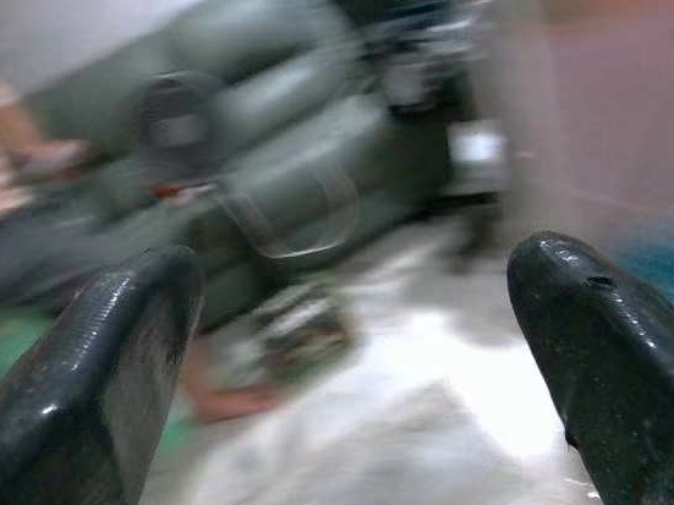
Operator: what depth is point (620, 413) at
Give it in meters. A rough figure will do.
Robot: 0.07 m
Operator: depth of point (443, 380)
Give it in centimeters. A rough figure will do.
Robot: 112 cm
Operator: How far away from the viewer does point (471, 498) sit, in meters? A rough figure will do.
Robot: 0.89 m
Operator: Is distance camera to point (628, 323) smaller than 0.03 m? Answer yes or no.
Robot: No
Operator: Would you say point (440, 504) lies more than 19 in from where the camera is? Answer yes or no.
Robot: Yes
